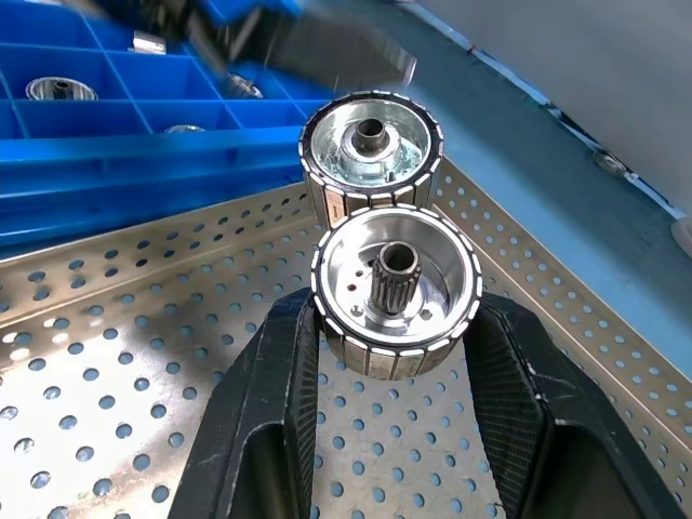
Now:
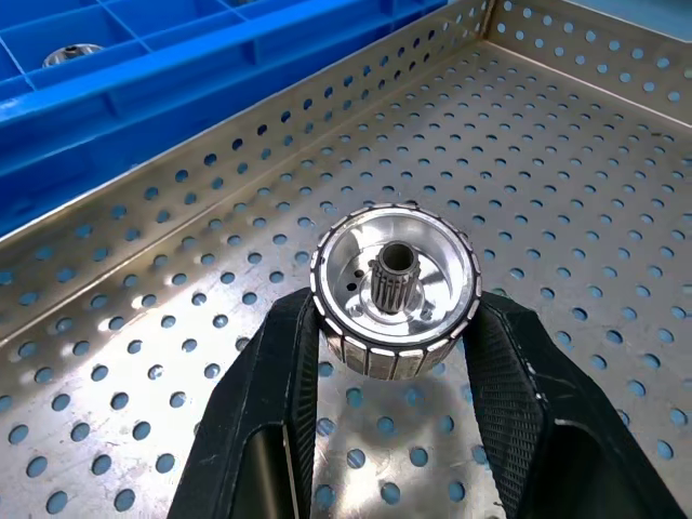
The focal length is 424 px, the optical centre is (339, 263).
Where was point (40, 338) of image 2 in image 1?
out of view
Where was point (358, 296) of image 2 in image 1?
moved
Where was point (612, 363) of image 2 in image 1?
[446, 483]
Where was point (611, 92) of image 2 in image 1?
[492, 260]
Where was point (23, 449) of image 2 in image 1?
out of view
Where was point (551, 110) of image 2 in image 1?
hidden
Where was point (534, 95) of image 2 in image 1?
hidden
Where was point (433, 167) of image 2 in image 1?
hidden
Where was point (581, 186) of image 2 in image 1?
hidden
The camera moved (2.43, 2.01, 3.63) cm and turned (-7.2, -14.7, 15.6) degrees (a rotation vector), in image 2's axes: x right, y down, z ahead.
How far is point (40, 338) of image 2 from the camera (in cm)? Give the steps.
Match in image 1: out of view, so can't triangulate
Depth ~ 16.1 cm
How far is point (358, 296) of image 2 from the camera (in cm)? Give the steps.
Match in image 1: it moved, so can't triangulate
Depth ~ 9.5 cm
